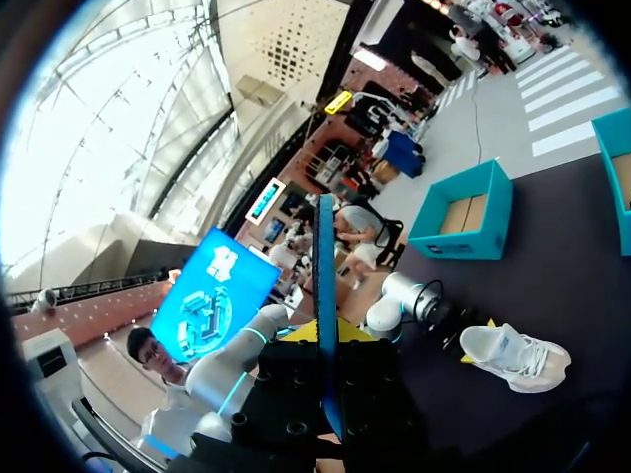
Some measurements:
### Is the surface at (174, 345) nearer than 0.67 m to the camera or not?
nope

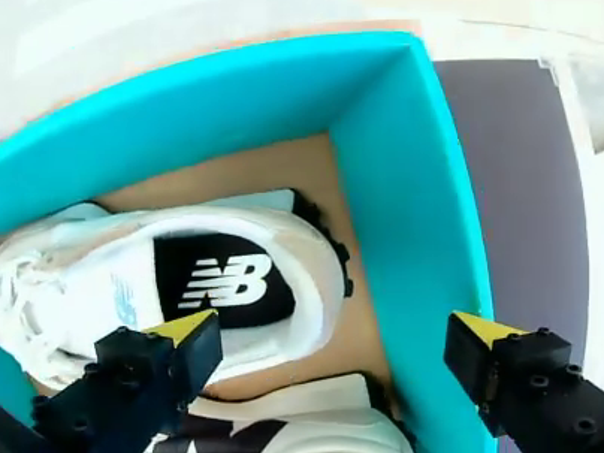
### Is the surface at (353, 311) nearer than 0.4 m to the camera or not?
yep

